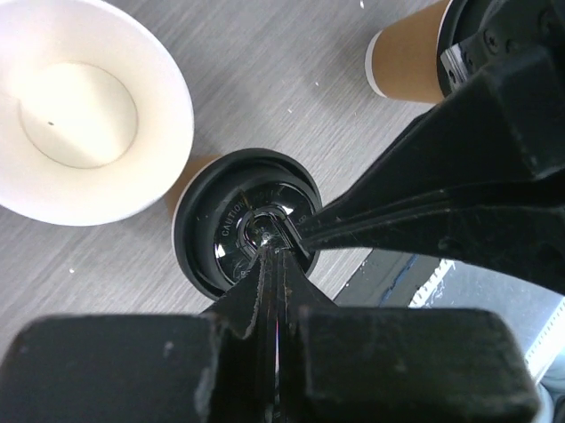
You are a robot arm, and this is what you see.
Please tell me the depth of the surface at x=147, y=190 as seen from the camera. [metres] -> 0.153 m
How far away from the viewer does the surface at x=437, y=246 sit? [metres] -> 0.105 m
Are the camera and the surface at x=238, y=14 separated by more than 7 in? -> yes
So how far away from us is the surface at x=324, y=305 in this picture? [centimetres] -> 8.5 cm
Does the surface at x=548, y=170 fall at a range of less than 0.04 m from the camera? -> no
